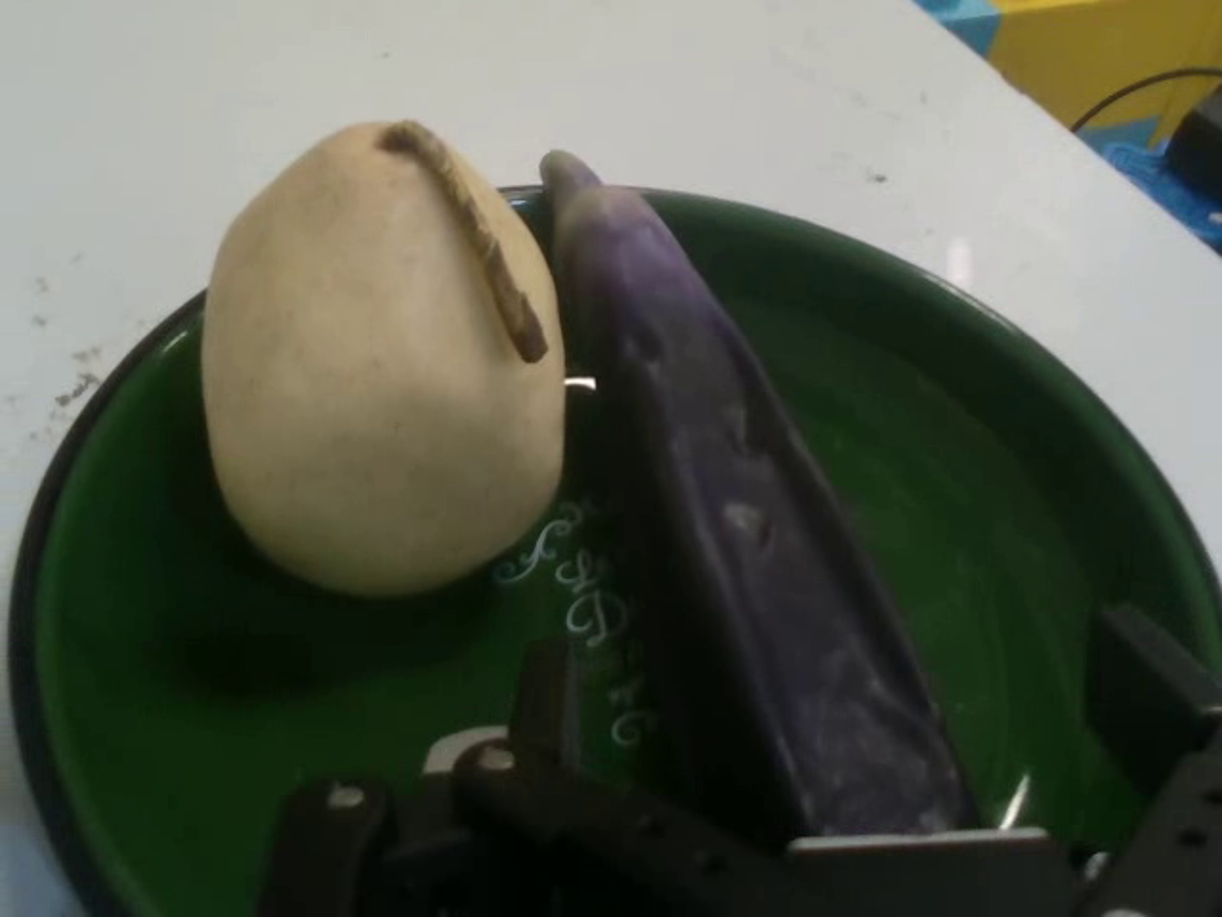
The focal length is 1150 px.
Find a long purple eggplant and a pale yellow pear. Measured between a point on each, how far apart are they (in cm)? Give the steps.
Long purple eggplant: pixel (764, 535), depth: about 21.2 cm
Pale yellow pear: pixel (384, 363), depth: about 18.6 cm
Gap across the image: about 7.1 cm
Depth gap = 21.2 - 18.6 = 2.6 cm
Total distance = sqrt(gap across the image^2 + depth gap^2) = sqrt(7.1^2 + 2.6^2) = 7.6 cm
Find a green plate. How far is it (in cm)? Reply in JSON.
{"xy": [993, 440], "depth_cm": 26.8}
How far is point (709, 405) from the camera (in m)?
0.233
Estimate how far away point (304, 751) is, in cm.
21.2
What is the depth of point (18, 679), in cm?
18.5
